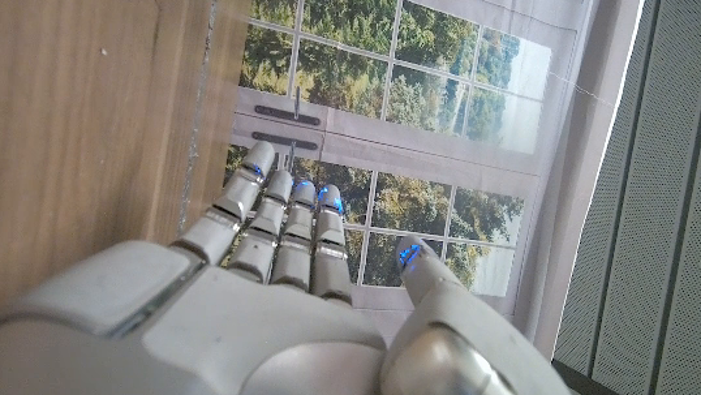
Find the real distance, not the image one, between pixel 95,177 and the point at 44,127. about 38 millimetres
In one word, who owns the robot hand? Unknown
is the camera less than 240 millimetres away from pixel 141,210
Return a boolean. true
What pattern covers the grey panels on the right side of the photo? The grey panels are covered with a pattern of tiny dots.
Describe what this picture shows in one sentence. A grey robotic hand with blue lights on some of its fingers reaches toward what looks like a printed image of glass-paned doors with trees behind them, with a brown wooden surface on the left and grey panels on the right.
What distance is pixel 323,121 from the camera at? about 588 millimetres
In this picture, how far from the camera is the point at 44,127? about 94 millimetres
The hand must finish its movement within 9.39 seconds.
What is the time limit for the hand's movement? 9.39 seconds
